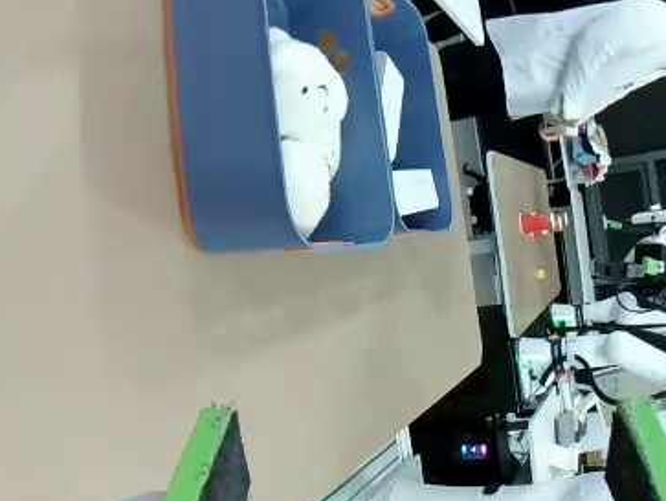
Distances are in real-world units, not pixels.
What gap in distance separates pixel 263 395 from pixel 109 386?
17.6 centimetres

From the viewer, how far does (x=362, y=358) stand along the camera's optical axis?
28.87 inches

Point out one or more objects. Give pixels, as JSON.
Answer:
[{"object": "clocks", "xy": [393, 94]}]

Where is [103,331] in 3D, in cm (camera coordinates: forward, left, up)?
(40.7, 14.7, -5.1)

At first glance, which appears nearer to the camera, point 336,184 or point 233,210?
point 233,210

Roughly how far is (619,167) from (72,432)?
15.172 ft

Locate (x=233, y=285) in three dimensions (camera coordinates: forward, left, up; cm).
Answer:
(54.1, 8.1, -2.8)

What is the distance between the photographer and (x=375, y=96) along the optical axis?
61.7 cm

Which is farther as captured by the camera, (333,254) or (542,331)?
(542,331)

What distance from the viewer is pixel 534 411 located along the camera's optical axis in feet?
7.184

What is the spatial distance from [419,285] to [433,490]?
0.376 meters

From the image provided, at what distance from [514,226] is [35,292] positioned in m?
1.952

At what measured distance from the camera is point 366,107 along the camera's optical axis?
623 millimetres

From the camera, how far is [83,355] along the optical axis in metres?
0.389

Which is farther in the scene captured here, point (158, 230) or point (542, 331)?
point (542, 331)

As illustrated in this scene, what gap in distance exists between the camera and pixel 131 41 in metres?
0.456

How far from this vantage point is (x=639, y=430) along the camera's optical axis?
0.420ft

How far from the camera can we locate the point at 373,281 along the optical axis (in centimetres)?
78.6
